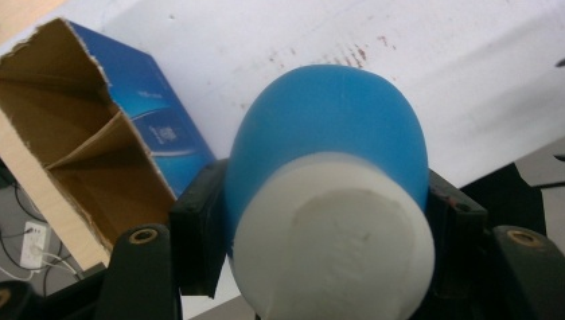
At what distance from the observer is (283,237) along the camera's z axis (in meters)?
0.057

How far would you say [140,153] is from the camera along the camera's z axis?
420 mm

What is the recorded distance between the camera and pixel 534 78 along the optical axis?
1.310ft

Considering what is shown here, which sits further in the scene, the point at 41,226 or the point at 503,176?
the point at 41,226

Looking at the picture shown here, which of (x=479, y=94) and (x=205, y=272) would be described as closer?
(x=205, y=272)

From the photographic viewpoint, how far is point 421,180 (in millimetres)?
84

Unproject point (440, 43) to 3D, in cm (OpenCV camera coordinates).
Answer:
(21.4, -15.8, 39.3)

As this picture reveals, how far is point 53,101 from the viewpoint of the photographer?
325mm

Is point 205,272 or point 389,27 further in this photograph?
point 389,27

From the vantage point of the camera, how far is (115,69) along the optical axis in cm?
28.5

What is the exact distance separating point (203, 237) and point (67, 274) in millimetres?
1659

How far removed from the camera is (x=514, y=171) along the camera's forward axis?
0.518m

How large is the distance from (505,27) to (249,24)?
0.344 m

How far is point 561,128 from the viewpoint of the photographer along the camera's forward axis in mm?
411

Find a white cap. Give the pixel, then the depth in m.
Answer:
(335,241), 0.056 m

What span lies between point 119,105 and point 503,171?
1.976 ft

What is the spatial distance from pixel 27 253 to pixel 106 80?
1.521m

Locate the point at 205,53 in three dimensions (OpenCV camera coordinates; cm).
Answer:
(-10.8, -14.9, 40.4)
